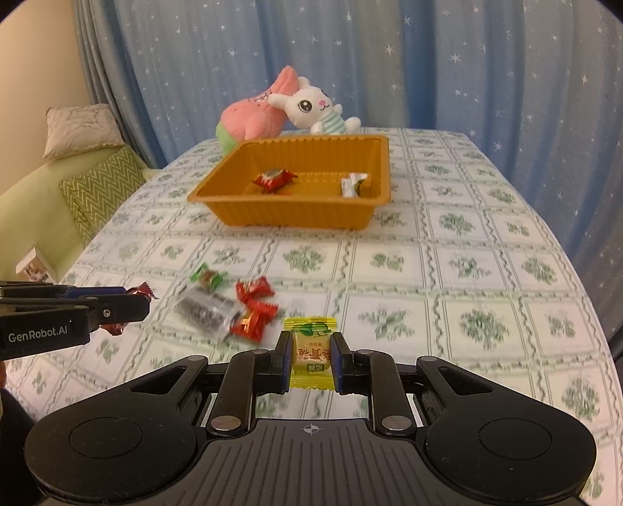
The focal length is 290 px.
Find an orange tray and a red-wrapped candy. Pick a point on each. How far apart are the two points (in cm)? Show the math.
Orange tray: at (312, 201), depth ≈ 33.4 cm
Red-wrapped candy: at (256, 289), depth ≈ 30.4 cm
Gap in the image plane ≈ 11.6 cm
Depth gap = 33.4 - 30.4 = 3.0 cm
Total distance = √(gap in the image plane² + depth gap²) = √(11.6² + 3.0²) = 12.0 cm
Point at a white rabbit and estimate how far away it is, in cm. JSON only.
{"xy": [310, 109], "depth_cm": 54.1}
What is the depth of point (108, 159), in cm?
106.2
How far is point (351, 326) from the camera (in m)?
0.273
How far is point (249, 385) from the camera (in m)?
0.073
